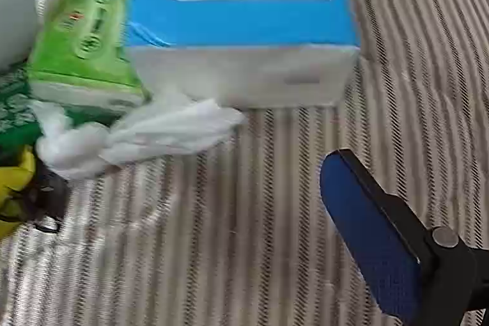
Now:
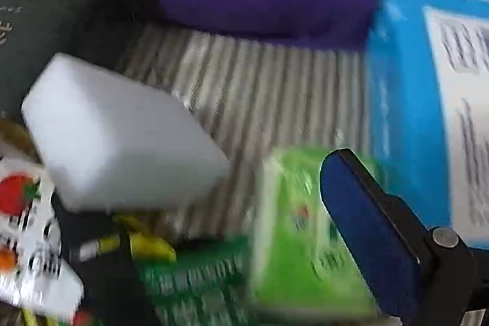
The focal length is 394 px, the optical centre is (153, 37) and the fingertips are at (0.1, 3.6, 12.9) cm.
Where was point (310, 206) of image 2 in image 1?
[83, 12]
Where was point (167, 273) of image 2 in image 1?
out of view
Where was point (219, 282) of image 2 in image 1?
[21, 85]
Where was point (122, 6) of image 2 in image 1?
out of view
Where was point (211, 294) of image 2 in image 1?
[16, 97]
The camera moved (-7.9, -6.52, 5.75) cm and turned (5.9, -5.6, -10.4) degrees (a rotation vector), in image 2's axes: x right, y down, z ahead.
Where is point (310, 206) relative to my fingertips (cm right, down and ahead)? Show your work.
Match in image 1: (83, 12)
Lens distortion: too large to triangulate
Depth ≈ 13.8 cm
Right of the camera ≈ 6.3 cm
Down from the camera ≈ 6.7 cm
Offset = (right, down, depth) − fingertips = (6.3, 6.7, 13.8) − (0.1, 3.6, 12.9) = (6.2, 3.1, 0.9) cm
Between the fingers? no
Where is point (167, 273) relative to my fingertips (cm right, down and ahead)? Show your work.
Match in image 1: out of view, so can't triangulate
Depth ≈ 13.5 cm
Right of the camera ≈ 0.5 cm
Down from the camera ≈ 9.3 cm
Offset = (right, down, depth) − fingertips = (0.5, 9.3, 13.5) − (0.1, 3.6, 12.9) = (0.4, 5.7, 0.6) cm
Between the fingers? no
